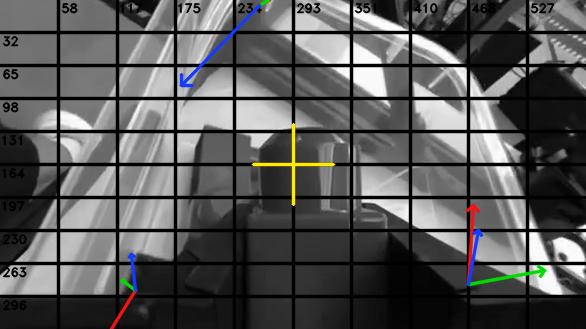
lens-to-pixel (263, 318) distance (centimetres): 8
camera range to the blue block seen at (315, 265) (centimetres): 8
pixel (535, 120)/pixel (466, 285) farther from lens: pixel (535, 120)
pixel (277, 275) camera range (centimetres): 8
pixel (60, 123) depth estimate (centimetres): 51
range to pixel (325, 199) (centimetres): 9
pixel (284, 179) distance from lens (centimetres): 9
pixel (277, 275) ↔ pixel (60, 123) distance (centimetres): 55
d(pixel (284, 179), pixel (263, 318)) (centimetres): 3
